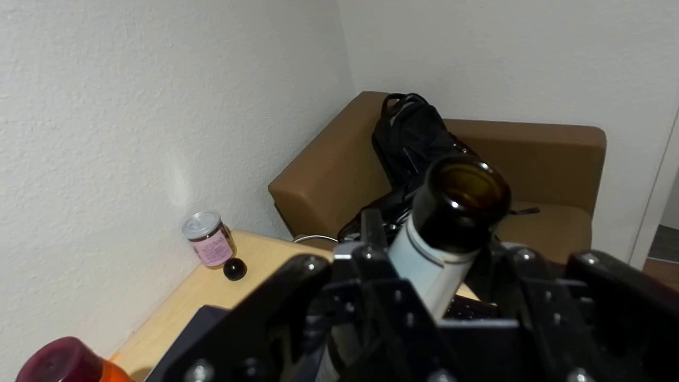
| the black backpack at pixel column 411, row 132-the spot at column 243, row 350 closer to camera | The spot at column 243, row 350 |
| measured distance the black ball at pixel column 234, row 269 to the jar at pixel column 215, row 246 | 6.8 centimetres |
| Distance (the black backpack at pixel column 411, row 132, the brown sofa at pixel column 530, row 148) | 39.0 centimetres |
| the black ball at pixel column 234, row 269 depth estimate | 86.1 centimetres |
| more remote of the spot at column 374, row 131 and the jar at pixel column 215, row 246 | The spot at column 374, row 131 |
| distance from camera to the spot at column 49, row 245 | 66.0 centimetres |
